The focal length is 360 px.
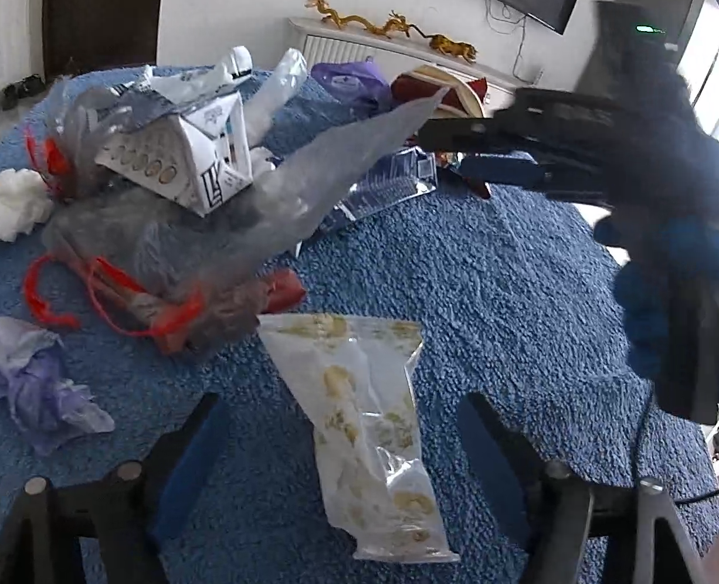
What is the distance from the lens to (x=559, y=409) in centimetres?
16.5

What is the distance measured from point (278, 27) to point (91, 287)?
1.659 m

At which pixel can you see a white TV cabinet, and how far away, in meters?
[361, 46], 1.211 meters

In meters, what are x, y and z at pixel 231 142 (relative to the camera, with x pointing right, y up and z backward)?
(-0.059, 0.071, -0.151)

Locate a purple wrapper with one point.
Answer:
[29, 373]

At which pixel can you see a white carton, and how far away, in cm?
(196, 163), 13.5 cm

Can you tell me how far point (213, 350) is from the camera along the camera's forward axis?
0.131m

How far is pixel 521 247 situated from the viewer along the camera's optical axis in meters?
0.257

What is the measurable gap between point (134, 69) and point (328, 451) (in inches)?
18.66

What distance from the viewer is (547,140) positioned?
4.89 inches

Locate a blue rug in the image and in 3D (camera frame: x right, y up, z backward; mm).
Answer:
(465,280), at (64, 7, -211)

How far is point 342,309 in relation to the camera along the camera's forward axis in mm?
171

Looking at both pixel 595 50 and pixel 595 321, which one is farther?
pixel 595 50

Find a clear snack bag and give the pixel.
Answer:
[366, 432]

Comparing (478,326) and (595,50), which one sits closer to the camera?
(478,326)

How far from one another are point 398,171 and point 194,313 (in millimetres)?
167

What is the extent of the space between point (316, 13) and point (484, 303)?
1.646 metres

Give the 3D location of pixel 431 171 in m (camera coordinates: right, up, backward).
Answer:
(0.053, 0.089, -0.252)

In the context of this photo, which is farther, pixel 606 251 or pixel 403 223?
pixel 606 251

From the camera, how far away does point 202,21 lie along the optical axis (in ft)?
3.763

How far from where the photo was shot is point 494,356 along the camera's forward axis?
0.177 metres

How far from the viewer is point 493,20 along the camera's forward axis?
1410 mm
